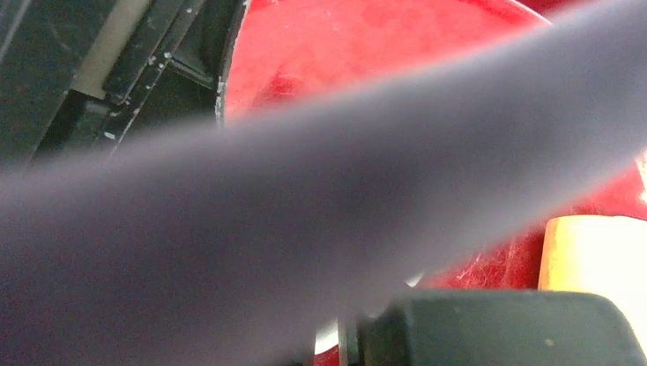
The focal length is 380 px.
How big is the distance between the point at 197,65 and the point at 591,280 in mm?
142

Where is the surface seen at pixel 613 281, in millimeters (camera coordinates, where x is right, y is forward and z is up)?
(98, 124, -33)

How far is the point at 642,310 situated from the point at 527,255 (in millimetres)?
48

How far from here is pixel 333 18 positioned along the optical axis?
0.690 feet

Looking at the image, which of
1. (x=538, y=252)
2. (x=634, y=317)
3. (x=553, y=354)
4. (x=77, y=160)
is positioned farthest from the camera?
(x=538, y=252)

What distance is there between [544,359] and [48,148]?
94mm

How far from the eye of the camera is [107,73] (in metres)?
0.076

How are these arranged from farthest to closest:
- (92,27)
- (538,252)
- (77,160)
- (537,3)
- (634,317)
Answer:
(537,3)
(538,252)
(634,317)
(77,160)
(92,27)

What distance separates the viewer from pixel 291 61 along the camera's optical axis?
207 millimetres

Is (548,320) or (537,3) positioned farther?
(537,3)

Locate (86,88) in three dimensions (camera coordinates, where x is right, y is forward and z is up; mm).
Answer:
(-46, 76, 18)

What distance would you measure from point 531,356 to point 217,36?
8.8cm

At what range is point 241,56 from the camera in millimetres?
213

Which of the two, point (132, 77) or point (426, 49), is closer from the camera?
point (132, 77)

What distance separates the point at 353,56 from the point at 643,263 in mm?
154

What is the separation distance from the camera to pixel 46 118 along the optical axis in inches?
2.72

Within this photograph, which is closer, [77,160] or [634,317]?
[77,160]

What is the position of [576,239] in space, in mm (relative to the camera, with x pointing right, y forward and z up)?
(91, 134, -20)

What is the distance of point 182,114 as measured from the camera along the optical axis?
0.351 ft

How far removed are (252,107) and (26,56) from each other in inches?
5.63

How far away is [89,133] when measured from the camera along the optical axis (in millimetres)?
83

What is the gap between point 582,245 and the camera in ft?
0.433

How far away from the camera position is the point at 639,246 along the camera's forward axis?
12.5cm
